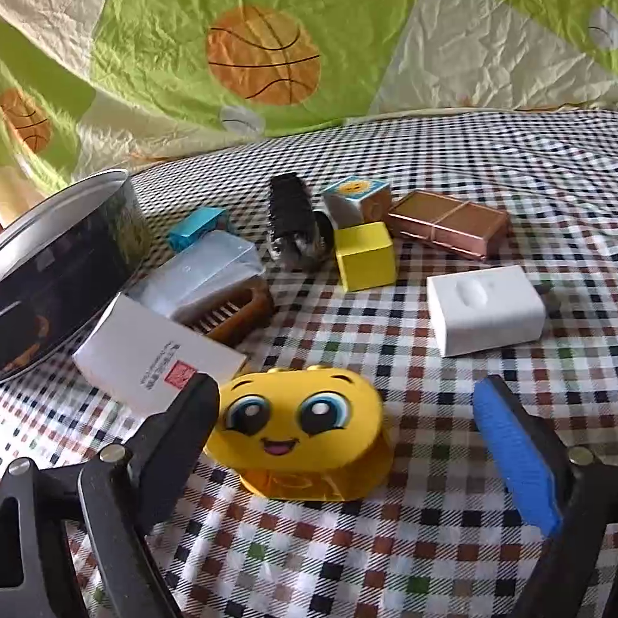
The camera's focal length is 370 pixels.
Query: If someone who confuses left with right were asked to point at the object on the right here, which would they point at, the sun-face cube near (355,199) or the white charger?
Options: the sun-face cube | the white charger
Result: the sun-face cube
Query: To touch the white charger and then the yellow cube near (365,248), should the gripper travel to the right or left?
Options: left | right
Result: left
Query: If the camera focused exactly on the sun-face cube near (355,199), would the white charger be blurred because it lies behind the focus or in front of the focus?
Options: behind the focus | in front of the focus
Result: in front of the focus
